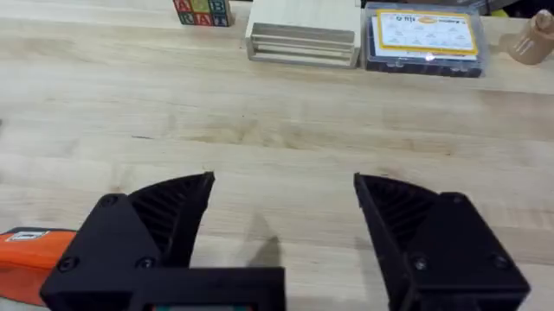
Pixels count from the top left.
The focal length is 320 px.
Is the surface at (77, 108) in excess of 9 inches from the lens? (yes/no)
Yes
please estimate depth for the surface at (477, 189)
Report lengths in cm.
About 44.1 centimetres
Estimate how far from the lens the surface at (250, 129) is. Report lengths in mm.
About 484 millimetres
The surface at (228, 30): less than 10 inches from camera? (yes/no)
No
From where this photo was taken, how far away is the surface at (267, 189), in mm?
About 441 millimetres
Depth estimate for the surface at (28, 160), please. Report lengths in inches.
About 18.1 inches
